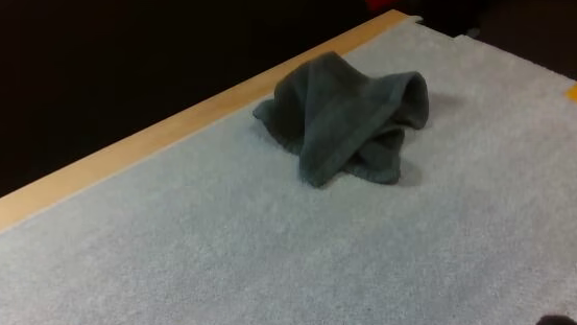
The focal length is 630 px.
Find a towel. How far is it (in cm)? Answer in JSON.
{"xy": [339, 118], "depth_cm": 68.3}
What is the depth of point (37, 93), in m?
0.870
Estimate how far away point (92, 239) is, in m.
0.613
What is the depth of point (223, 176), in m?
0.666
